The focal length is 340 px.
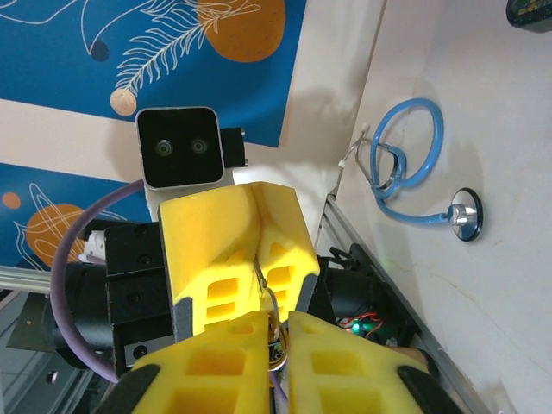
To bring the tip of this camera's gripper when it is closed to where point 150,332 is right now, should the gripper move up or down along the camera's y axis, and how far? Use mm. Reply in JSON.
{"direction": "down", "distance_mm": 24}

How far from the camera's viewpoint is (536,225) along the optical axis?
22.8 centimetres

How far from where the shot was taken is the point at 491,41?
0.989ft

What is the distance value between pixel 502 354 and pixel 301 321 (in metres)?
0.234

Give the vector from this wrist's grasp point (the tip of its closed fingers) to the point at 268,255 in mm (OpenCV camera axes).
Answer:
(-3, -19, 9)

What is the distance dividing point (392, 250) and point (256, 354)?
384mm

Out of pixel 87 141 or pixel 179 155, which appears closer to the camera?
pixel 179 155

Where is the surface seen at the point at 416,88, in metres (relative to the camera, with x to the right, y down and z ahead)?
(0.180, -0.150, 0.427)

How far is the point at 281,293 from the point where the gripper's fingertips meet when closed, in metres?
0.025

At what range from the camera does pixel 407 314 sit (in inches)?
14.19

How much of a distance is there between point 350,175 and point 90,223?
425mm

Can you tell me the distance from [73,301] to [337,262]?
12.90 inches

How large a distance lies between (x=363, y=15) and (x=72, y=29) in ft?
1.744

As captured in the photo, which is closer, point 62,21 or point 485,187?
point 485,187

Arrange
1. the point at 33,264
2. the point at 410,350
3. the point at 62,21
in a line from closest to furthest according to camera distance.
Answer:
the point at 410,350, the point at 62,21, the point at 33,264

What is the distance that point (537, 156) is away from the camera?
0.774ft

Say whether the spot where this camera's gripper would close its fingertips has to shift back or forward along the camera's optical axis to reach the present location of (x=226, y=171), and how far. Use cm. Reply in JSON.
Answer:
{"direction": "forward", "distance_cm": 9.9}

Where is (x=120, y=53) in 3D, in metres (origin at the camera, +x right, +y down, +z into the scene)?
(-0.287, -0.287, 0.625)

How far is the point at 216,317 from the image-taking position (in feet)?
0.377

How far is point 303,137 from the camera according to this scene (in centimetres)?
69.0

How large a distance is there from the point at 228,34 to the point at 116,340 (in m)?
0.606

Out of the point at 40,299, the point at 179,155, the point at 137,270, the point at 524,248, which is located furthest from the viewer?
the point at 40,299

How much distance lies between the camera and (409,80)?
44.9 centimetres

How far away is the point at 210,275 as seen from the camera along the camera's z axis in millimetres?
98

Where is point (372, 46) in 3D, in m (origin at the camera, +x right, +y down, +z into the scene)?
(0.185, -0.305, 0.637)

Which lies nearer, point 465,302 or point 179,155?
point 179,155

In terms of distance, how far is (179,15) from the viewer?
60.9 cm
